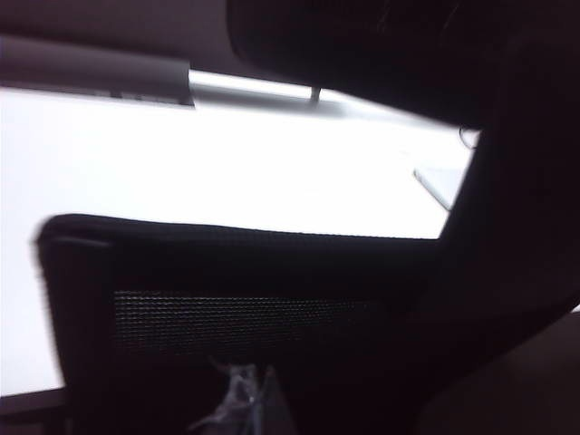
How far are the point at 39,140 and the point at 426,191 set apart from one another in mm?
655

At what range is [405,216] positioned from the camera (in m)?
0.69

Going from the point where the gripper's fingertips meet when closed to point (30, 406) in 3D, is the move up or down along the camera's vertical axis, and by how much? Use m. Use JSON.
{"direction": "down", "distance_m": 0.111}

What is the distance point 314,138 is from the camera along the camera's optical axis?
0.86 m

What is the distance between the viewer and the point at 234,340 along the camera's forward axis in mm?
229

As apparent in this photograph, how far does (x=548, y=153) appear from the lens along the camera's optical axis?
16.2cm

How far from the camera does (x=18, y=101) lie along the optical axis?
688mm

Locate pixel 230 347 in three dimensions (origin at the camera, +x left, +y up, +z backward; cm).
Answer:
(3.8, -7.3, -23.4)

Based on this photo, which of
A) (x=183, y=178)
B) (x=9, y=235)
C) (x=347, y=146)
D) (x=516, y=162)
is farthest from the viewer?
(x=347, y=146)

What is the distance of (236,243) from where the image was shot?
17.5 centimetres

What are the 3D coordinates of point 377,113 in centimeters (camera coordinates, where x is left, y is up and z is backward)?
(-21.0, 27.7, -108.7)

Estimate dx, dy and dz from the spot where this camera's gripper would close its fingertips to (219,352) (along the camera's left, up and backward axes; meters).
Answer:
(0.035, -0.039, -0.142)

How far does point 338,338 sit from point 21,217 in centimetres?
42.3

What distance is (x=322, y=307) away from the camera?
0.714ft

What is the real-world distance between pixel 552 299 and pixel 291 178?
0.51 m

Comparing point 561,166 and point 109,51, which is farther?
point 109,51

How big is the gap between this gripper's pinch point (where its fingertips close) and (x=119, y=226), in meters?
0.10

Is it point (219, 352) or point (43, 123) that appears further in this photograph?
point (43, 123)

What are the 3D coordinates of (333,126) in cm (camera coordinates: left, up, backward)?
(-8.1, 21.1, -94.0)

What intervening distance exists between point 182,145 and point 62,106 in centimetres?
21.7

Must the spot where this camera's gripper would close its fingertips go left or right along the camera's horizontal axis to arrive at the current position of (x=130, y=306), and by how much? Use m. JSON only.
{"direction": "left", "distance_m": 0.069}

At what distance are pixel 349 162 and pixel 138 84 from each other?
46.6 cm

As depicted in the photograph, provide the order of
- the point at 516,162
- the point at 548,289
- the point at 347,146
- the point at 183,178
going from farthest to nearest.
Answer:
1. the point at 347,146
2. the point at 183,178
3. the point at 548,289
4. the point at 516,162

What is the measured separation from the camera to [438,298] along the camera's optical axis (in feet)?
0.69

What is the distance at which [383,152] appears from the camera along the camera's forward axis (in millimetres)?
889

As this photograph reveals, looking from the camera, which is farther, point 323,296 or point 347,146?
point 347,146

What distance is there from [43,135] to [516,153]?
2.193 feet
